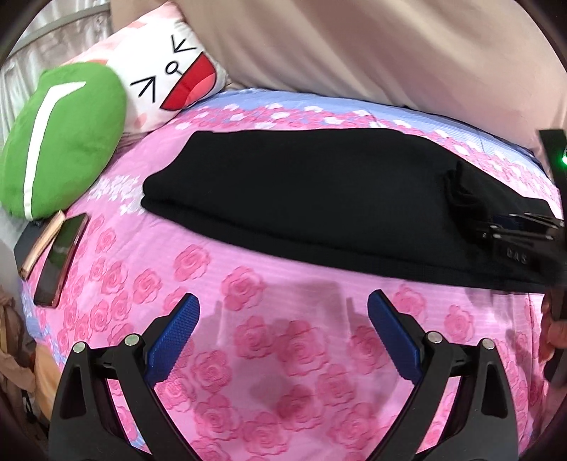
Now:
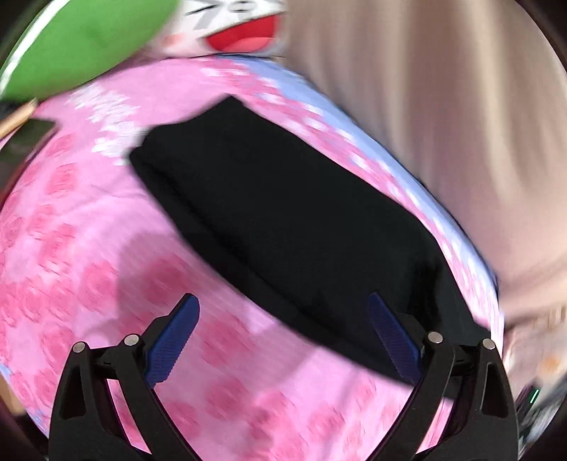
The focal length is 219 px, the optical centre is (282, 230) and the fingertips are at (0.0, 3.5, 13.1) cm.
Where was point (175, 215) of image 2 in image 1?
[187, 222]
